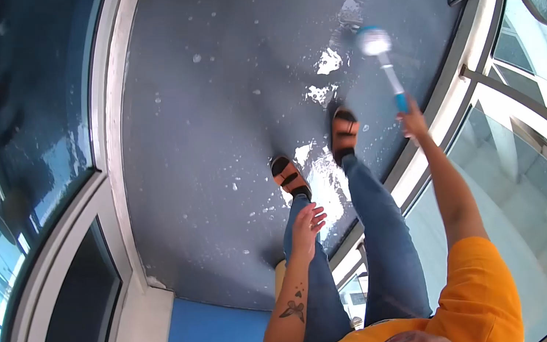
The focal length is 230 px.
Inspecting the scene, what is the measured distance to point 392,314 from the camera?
37.9cm

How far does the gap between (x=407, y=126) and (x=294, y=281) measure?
432 mm

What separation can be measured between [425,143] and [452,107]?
1.454 ft

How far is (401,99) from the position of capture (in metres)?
0.500

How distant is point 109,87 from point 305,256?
79.4 centimetres

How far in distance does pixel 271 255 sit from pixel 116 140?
0.996 metres

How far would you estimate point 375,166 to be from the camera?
36.03 inches

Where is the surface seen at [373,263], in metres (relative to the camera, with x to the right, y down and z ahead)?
(0.226, 0.206, 0.444)

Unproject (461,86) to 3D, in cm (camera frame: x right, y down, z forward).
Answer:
(72.8, -36.0, 61.2)

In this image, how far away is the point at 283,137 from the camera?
83.9 centimetres

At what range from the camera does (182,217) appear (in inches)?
40.28

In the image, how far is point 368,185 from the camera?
0.561 metres

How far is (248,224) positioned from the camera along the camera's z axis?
1.065 meters

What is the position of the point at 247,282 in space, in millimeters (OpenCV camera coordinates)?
(-181, 730, 1358)

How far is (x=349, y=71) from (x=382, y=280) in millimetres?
666

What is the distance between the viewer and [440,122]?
0.674 m

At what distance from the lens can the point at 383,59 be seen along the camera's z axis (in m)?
0.537

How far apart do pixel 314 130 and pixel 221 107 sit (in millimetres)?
349
